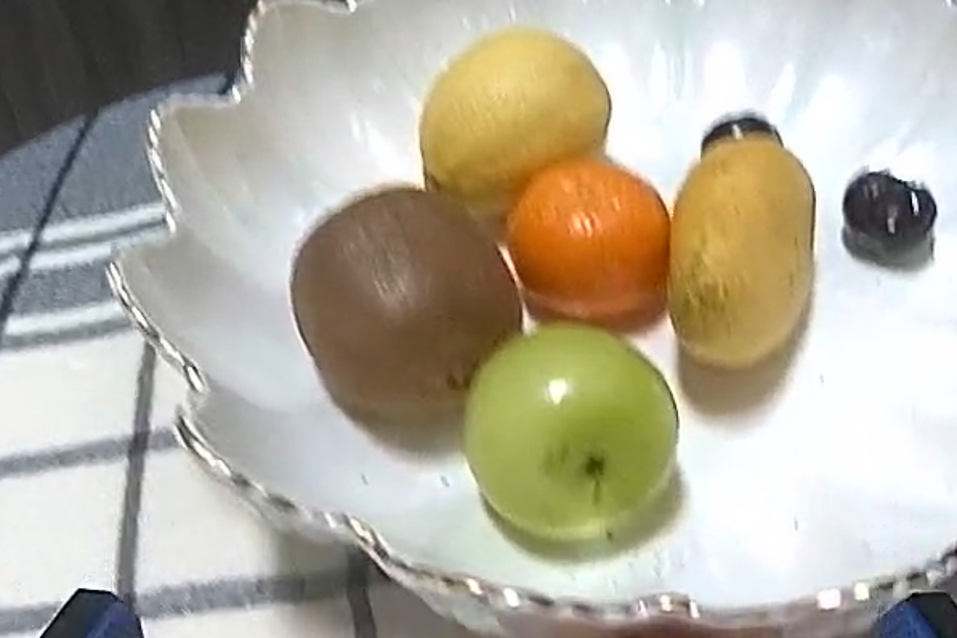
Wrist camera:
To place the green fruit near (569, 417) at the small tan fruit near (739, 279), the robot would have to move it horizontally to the right in the image.
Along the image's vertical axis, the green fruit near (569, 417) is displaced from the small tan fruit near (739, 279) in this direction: down.
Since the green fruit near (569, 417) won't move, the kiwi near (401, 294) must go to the right in the image to meet it.
